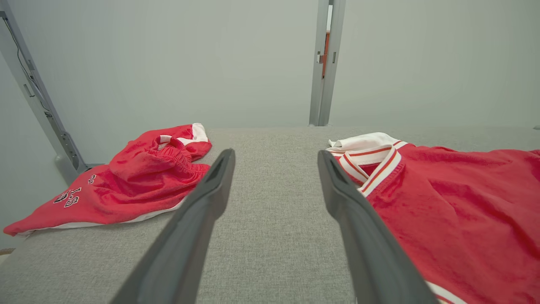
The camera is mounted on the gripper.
lens-to-point (211,213) distance (cm) = 7.6
point (375,111) depth estimate (cm) = 77.0
point (183,95) distance from viewpoint (cm) = 72.6
range to point (311,202) (cm) = 26.2
distance from camera to point (210,33) (cm) = 63.5
